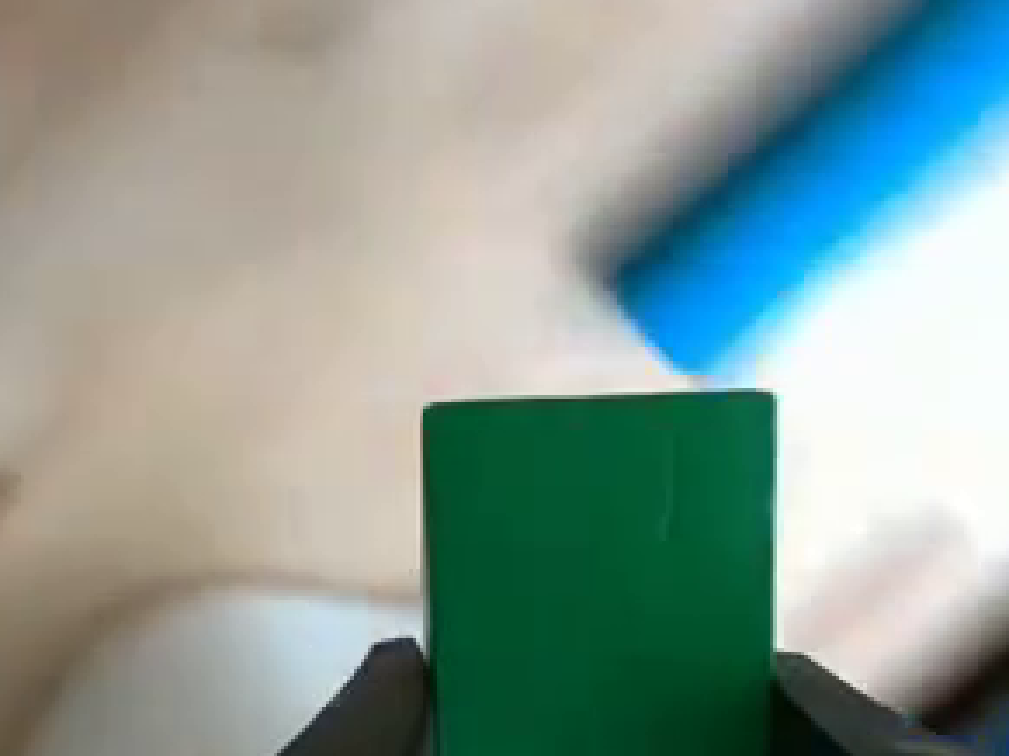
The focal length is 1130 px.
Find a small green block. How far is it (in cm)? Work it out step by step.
Location: (598, 497)
Edge pixels: (431, 633), (771, 624)
Size in pixels = √((771 - 431)² + (633 - 624)²) = 340 px
True size ≈ 2.8 cm
Depth = focal length · true size / size in pixels = 1130 · 2.8 / 340 = 9.3 cm
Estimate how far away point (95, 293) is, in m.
0.14
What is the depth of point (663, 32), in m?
0.14
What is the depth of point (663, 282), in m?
0.16
